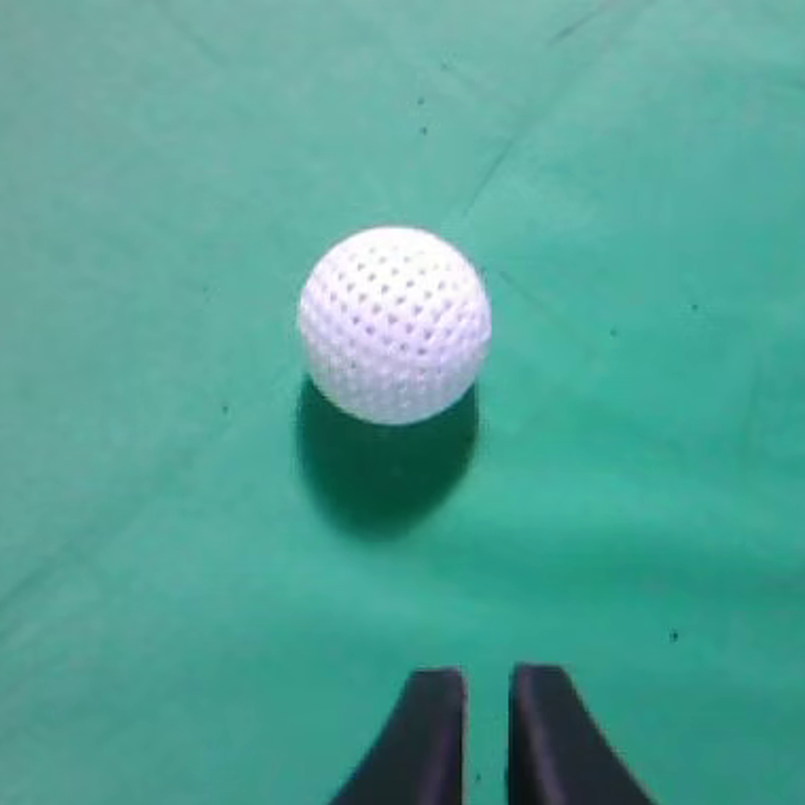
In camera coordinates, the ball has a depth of 191 millimeters.
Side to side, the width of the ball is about 37 millimeters.
